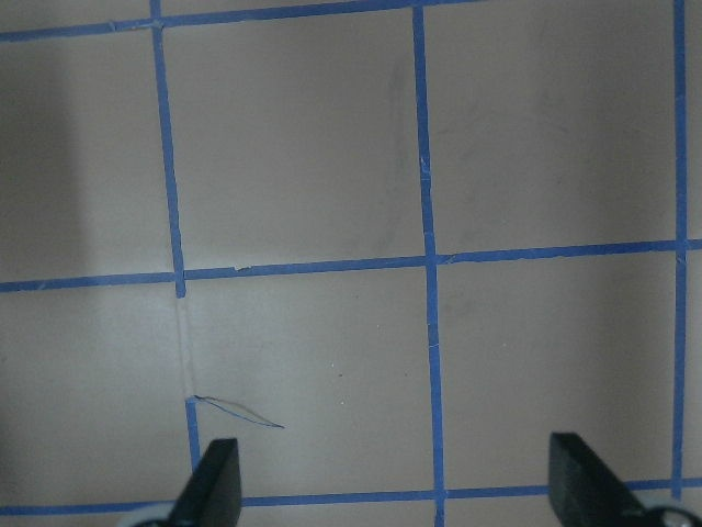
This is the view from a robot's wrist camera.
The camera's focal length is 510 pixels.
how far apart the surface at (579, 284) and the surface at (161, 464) 45.7cm
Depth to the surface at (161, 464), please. 52.5cm
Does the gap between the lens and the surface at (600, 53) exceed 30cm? Yep
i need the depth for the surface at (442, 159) 48.2cm
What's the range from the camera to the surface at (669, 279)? 49.0cm
